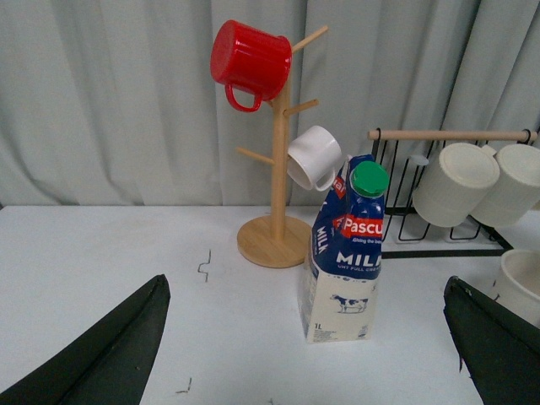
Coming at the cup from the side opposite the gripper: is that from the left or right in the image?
Right
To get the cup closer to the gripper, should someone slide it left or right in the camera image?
Left
